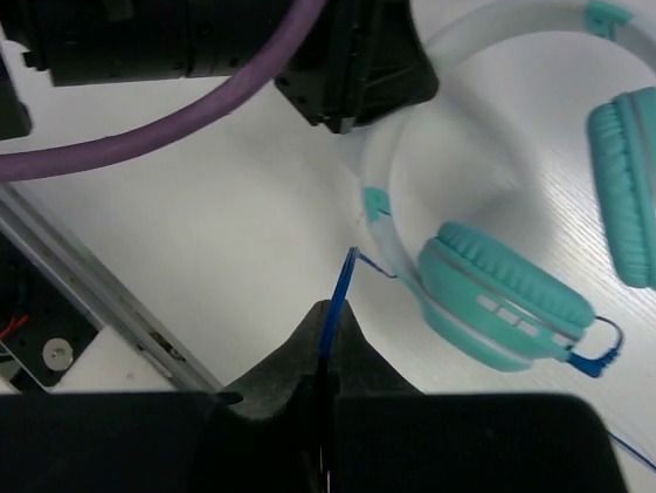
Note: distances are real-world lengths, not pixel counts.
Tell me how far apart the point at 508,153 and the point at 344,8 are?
220 mm

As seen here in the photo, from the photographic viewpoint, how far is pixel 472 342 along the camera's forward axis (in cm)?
21.4

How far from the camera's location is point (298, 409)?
0.04 meters

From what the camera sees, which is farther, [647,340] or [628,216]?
[647,340]

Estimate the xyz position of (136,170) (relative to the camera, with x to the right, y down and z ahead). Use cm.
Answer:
(-17.2, -6.8, 42.3)

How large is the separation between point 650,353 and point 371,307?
8.44 inches

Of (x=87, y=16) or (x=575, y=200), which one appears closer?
(x=87, y=16)

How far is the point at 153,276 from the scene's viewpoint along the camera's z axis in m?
0.42

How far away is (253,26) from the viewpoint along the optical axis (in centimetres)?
18.1

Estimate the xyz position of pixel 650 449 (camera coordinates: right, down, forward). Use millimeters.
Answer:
(243, 152, 332)

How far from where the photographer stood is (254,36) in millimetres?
184

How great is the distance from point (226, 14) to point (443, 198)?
0.24 meters

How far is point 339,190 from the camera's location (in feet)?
1.26

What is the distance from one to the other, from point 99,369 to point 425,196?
32.7cm

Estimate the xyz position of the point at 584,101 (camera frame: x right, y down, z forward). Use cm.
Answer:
(19.9, -11.3, 34.8)

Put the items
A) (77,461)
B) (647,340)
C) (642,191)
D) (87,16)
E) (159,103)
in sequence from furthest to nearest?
(159,103) → (647,340) → (642,191) → (87,16) → (77,461)

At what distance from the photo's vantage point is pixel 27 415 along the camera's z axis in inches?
1.33

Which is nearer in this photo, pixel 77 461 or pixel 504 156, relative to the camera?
pixel 77 461

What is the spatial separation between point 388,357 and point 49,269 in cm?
31.8

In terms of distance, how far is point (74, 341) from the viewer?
427mm

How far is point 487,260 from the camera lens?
0.21 meters

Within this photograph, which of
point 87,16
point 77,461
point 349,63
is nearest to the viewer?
point 77,461

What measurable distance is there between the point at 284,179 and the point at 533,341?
0.25 m
